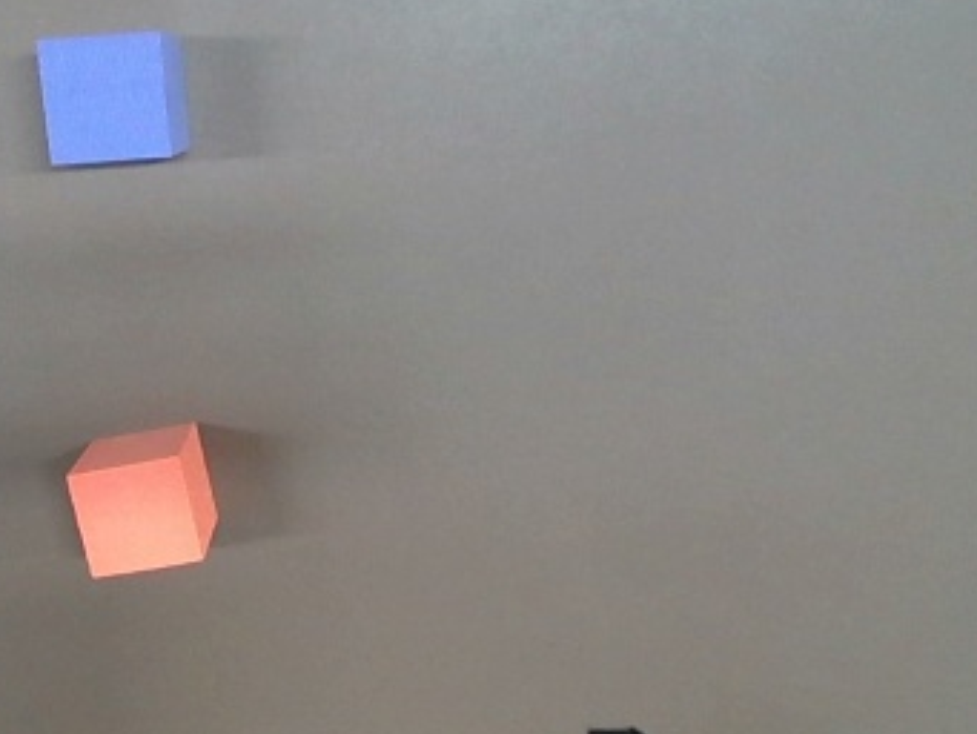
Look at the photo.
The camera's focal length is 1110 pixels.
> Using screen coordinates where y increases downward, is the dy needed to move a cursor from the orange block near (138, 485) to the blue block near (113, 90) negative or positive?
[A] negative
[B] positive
A
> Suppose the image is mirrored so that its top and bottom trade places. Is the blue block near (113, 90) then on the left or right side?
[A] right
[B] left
B
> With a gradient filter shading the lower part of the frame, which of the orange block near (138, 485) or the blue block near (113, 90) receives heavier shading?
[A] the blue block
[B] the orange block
B
